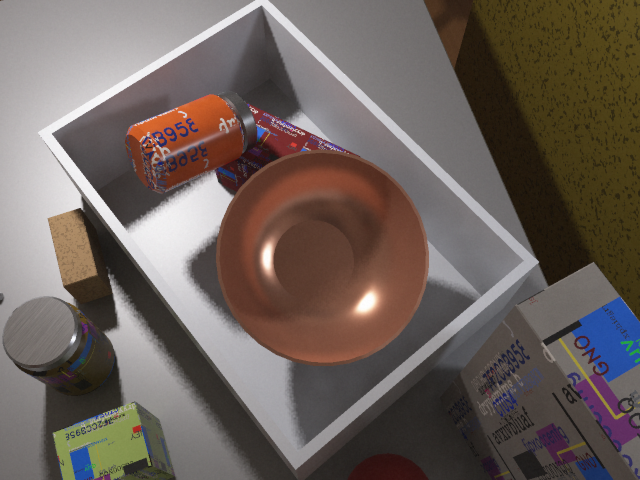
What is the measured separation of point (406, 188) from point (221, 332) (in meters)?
0.231

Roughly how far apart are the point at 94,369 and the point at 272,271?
0.181m

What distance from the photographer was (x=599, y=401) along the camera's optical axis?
359 millimetres

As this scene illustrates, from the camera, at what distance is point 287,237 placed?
2.042 ft

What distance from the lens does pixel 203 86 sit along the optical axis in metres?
0.708

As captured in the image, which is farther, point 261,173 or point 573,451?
point 261,173

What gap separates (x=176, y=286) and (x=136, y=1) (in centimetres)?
39.0

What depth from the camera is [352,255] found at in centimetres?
63.3

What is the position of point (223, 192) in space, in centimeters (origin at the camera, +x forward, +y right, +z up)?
(71.8, -10.4, 5.1)

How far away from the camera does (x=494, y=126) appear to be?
3.685 feet

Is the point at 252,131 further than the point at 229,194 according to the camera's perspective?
No

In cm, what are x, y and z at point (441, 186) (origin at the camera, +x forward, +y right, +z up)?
(59.6, 10.9, 4.8)

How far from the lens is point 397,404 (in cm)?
62.7

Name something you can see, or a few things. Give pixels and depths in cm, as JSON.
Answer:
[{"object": "box", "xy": [114, 447], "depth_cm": 52.5}]

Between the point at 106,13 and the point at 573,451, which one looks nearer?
the point at 573,451

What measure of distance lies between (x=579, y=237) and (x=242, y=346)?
52.9cm

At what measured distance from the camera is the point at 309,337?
23.52 inches

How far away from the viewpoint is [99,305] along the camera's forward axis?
2.192 ft
